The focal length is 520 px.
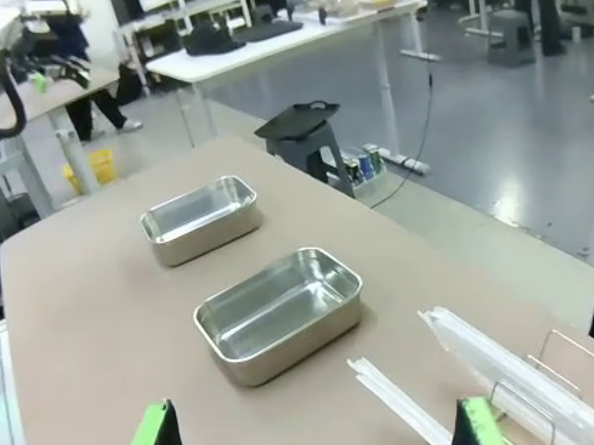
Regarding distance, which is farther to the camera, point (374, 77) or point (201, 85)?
point (374, 77)

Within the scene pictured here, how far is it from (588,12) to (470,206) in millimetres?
3062

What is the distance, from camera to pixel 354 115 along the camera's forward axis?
11.124ft

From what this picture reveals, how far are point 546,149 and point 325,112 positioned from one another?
1188mm

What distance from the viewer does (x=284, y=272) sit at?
65.8 cm

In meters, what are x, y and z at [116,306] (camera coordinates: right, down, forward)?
(-0.270, 0.125, 0.739)

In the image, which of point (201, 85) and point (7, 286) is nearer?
point (7, 286)

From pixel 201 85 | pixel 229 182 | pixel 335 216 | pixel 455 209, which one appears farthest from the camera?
pixel 455 209

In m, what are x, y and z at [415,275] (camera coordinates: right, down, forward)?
(0.153, 0.067, 0.657)

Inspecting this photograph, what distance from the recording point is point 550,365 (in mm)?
486

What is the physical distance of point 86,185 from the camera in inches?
92.11

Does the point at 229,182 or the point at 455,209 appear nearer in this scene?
the point at 229,182

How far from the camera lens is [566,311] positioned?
161.1 cm

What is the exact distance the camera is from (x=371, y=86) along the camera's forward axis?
12.423ft

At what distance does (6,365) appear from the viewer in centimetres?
88.9

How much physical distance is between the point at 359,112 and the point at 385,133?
0.43 meters

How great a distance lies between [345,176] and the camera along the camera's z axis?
252.7cm

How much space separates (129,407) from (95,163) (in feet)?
9.16

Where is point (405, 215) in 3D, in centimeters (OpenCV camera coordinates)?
(49.5, -3.5, 233.4)

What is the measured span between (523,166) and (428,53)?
2.17m

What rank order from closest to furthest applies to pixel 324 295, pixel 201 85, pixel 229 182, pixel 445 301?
1. pixel 445 301
2. pixel 324 295
3. pixel 229 182
4. pixel 201 85

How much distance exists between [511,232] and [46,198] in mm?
2065

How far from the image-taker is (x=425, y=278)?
64.9cm
